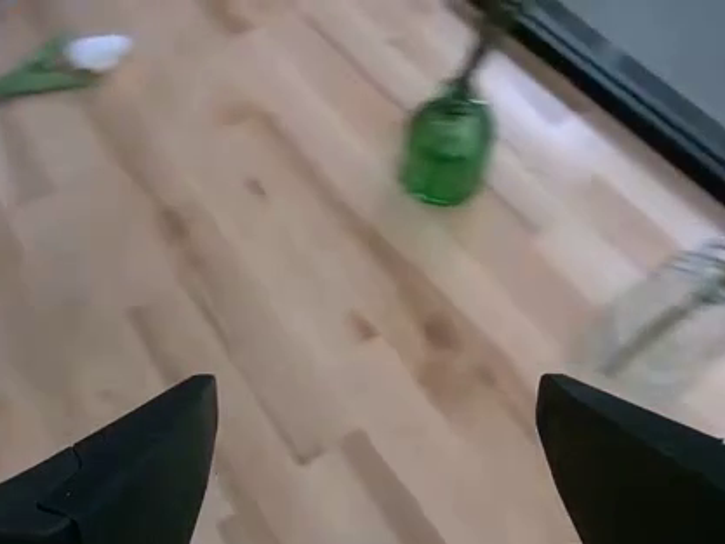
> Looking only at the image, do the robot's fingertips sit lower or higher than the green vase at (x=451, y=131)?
lower
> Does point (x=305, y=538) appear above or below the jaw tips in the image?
below
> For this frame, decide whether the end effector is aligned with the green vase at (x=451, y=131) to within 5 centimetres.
no
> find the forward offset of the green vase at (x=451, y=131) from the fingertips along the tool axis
30.0 centimetres
